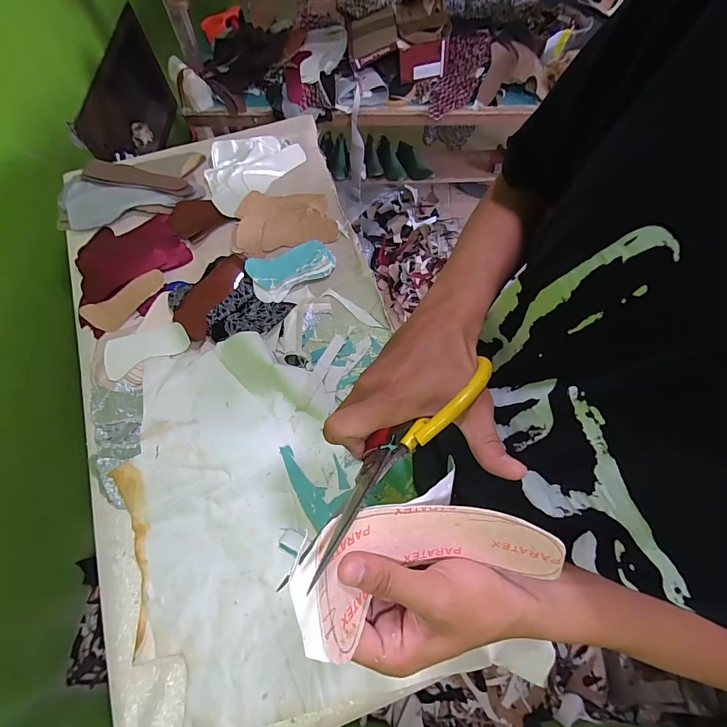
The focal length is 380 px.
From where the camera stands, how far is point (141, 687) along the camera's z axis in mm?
541

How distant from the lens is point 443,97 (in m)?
1.147

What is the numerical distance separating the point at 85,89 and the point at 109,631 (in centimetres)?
153.6

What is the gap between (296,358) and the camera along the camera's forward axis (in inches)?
27.99

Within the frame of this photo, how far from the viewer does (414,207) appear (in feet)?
6.081

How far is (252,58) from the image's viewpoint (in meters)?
1.109

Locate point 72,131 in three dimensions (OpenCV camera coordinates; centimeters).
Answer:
(-86.7, -69.2, 112.3)

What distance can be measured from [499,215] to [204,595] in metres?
0.668

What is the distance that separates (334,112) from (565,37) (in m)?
0.768

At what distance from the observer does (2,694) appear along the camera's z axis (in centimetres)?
96.3

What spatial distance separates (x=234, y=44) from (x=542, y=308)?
4.281 ft

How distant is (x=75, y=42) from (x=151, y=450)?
1321 millimetres

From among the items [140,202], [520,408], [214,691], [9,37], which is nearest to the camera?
[520,408]

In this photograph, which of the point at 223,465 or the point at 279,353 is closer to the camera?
the point at 223,465

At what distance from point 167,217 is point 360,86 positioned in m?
0.727

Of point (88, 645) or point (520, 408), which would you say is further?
point (88, 645)

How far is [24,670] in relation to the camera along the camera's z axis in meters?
1.030

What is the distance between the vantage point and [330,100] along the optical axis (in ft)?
3.684

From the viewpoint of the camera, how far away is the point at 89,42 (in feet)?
3.793

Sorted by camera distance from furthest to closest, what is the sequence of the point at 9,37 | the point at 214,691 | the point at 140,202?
the point at 9,37
the point at 140,202
the point at 214,691

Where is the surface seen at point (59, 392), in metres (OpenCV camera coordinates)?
(-0.960, 0.091, 1.191)

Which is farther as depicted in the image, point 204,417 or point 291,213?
point 291,213

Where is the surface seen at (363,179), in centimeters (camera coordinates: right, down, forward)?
(0.1, -76.0, 155.7)
